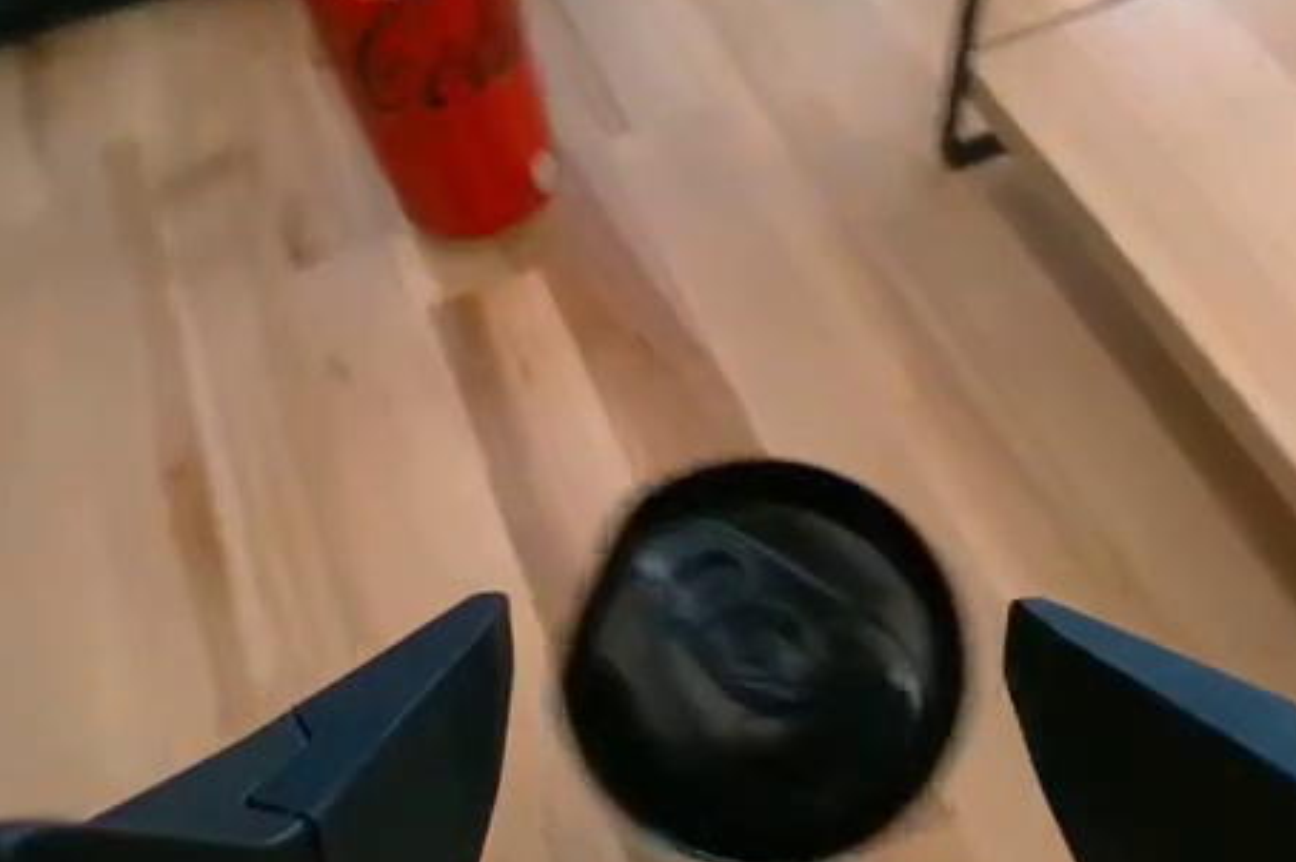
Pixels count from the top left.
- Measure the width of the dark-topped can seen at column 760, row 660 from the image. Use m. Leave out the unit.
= 0.049
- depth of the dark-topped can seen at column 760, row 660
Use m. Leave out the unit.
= 0.118
